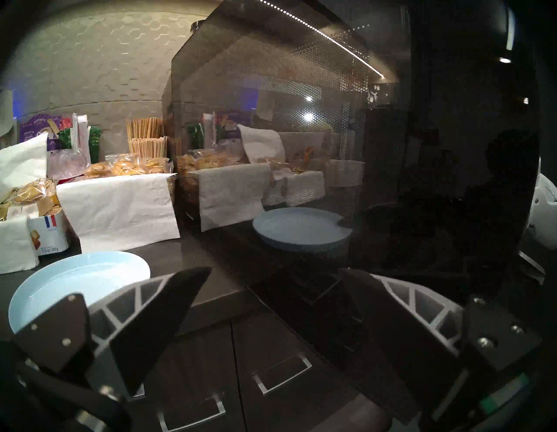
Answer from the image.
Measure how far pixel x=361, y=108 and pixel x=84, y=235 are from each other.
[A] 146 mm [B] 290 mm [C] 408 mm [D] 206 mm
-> [C]
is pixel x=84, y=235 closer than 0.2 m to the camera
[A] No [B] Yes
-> [A]
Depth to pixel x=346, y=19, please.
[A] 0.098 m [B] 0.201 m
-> [A]
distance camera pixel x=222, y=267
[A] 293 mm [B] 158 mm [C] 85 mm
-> [A]
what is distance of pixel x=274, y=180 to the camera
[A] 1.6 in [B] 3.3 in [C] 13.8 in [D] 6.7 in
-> [D]
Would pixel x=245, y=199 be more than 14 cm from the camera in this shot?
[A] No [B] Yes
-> [B]
